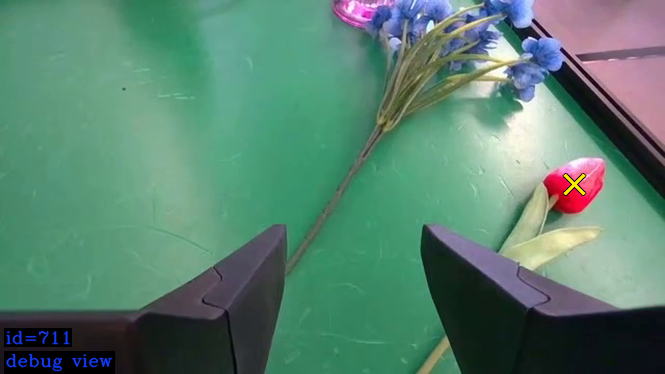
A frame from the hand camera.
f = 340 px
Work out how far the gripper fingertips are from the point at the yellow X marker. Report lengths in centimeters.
19.5
